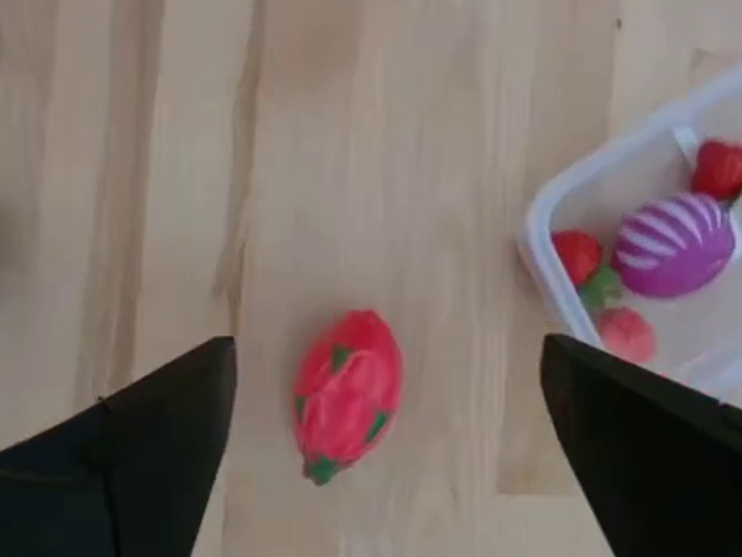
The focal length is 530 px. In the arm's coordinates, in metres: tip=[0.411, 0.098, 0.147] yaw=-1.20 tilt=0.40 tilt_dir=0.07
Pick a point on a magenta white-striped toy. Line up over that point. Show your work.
Magenta white-striped toy: at (674, 241)
Going straight down, the gripper lands at: (319, 310)
Gap right in the picture ≈ 0.160 m
Gap up in the picture ≈ 0.034 m
Picture right, in the arm's axes = (cos(yaw), sin(yaw)) = (cos(-1.20), sin(-1.20)) = (0.362, -0.932)
Picture up, in the arm's axes = (-sin(yaw), cos(yaw)) = (0.932, 0.362)
Move = gap right × picture right + gap up × picture up = 0.160 × (0.362, -0.932) + 0.034 × (0.932, 0.362) = (0.090, -0.137) m
Target = tip + move = (0.411, 0.098) + (0.090, -0.137) = (0.501, -0.039) m
Distance to move = √(0.090² + (-0.137)²) = 0.164 m
Lined up to begin with (within 0.02 m)? 0.164 ≥ 0.02, so no
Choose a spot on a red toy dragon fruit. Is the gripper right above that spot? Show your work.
Red toy dragon fruit: at (351, 372)
Going straight down, the gripper lands at: (319, 310)
Gap right in the picture ≈ 0.009 m
Gap up in the picture ≈ -0.023 m
Picture right, in the arm's axes = (cos(yaw), sin(yaw)) = (cos(-1.20), sin(-1.20)) = (0.362, -0.932)
Picture up, in the arm's axes = (-sin(yaw), cos(yaw)) = (0.932, 0.362)
Move = gap right × picture right + gap up × picture up = 0.009 × (0.362, -0.932) + (-0.023) × (0.932, 0.362) = (-0.018, -0.017) m
Target = tip + move = (0.411, 0.098) + (-0.018, -0.017) = (0.393, 0.081) m
Distance to move = √((-0.018)² + (-0.017)²) = 0.025 m
Lined up (within 0.02 m)? 0.025 ≥ 0.02, so no
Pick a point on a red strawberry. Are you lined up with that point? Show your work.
Red strawberry: at (580, 249)
Going straight down, the gripper lands at: (319, 310)
Gap right in the picture ≈ 0.121 m
Gap up in the picture ≈ 0.030 m
Picture right, in the arm's axes = (cos(yaw), sin(yaw)) = (cos(-1.20), sin(-1.20)) = (0.362, -0.932)
Picture up, in the arm's axes = (-sin(yaw), cos(yaw)) = (0.932, 0.362)
Move = gap right × picture right + gap up × picture up = 0.121 × (0.362, -0.932) + 0.030 × (0.932, 0.362) = (0.072, -0.102) m
Target = tip + move = (0.411, 0.098) + (0.072, -0.102) = (0.483, -0.004) m
Distance to move = √(0.072² + (-0.102)²) = 0.125 m
Lined up (within 0.02 m)? 0.125 ≥ 0.02, so no
